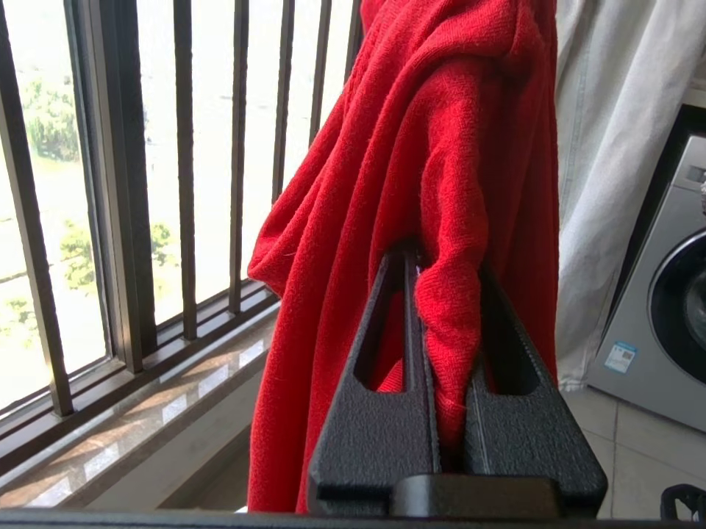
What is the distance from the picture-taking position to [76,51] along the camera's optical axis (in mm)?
724

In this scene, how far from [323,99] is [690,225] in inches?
39.72

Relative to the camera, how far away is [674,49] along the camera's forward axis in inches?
39.00

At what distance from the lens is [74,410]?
80.5 centimetres

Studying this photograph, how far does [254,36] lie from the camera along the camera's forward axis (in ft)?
3.247

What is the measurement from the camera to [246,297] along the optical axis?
1.189 metres

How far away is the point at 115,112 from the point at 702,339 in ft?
4.844

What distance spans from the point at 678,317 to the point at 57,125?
57.63 inches

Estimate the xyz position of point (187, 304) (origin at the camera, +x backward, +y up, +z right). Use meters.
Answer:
(-0.976, -0.080, -0.327)

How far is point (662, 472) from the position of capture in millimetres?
1228

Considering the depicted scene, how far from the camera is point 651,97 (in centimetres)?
102.8

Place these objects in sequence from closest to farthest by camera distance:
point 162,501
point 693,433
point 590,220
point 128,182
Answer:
point 128,182
point 162,501
point 590,220
point 693,433

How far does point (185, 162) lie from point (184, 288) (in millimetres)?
245

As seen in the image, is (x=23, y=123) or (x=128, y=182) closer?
(x=23, y=123)

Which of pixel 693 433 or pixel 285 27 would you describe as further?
pixel 693 433

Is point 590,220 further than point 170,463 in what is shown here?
Yes

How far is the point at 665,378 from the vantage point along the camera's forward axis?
1.317 m

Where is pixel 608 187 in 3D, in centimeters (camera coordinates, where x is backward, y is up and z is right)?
(-111.9, 18.8, 62.3)

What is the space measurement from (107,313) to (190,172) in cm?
30.1

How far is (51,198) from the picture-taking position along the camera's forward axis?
775 mm

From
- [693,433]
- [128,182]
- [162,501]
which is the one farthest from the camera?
[693,433]

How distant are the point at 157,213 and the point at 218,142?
0.196 meters

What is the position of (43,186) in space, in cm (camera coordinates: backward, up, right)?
(-76.1, 11.8, -46.9)
